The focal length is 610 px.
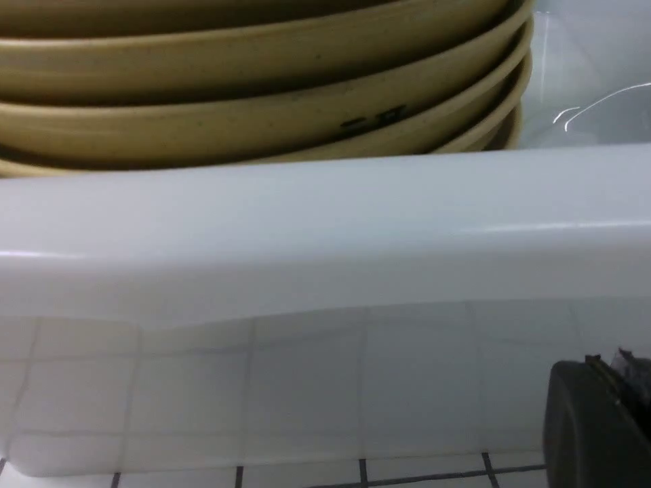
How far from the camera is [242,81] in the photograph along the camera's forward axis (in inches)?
6.18

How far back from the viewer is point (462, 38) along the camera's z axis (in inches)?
6.72

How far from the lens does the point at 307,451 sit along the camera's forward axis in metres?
0.246

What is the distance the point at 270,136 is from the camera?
165 millimetres

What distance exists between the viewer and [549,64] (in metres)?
0.498

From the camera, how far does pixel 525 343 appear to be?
17.7cm

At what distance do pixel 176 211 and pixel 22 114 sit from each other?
70mm

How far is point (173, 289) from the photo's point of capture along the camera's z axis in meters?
0.125

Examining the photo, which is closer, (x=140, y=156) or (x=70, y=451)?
(x=140, y=156)

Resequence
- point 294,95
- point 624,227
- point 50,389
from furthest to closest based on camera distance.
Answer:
point 50,389 > point 294,95 > point 624,227

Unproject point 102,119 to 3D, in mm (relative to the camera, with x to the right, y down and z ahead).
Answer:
(-57, -32, 164)

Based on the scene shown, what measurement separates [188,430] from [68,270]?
0.396 ft

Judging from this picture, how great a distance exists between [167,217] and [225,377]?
82 millimetres

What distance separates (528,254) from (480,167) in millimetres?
24

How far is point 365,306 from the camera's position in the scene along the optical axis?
128 millimetres

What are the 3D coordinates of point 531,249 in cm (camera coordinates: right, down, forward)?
(4.0, 0.1, 11.5)

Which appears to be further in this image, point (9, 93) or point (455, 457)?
point (455, 457)

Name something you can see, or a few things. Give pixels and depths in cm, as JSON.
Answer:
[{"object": "lowest bowls", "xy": [226, 128], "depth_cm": 16.2}]
